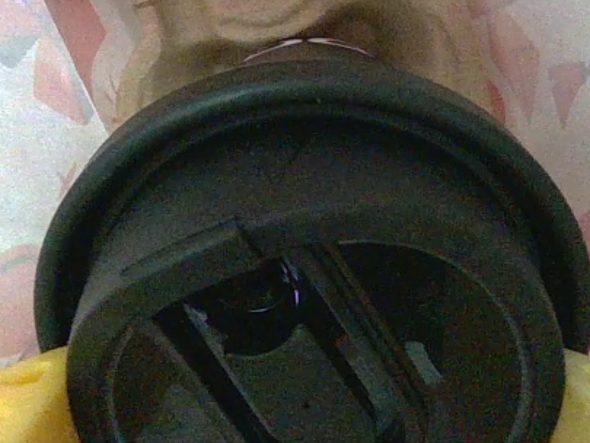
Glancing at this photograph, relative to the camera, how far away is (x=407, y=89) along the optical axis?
0.246ft

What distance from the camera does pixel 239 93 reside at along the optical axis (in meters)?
0.077

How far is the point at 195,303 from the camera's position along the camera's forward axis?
7.8 centimetres

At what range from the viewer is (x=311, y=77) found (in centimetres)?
7.6

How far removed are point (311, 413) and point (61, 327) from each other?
0.140 ft

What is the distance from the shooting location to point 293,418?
0.086 m

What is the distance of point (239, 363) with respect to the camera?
0.081 m

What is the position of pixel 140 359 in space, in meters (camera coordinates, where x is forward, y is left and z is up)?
(0.078, 0.021, -0.018)

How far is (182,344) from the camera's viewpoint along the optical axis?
0.258 feet

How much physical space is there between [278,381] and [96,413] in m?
0.025

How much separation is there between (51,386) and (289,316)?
3.4 centimetres

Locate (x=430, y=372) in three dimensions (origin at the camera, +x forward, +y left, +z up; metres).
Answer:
(0.080, -0.019, -0.021)

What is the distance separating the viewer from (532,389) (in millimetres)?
79

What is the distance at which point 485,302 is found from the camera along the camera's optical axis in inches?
2.96

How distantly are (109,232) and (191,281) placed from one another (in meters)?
0.021

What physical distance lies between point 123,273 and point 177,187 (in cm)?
1.4

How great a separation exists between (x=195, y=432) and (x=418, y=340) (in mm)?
34

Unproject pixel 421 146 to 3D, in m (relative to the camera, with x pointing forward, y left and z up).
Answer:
(0.079, -0.018, 0.010)
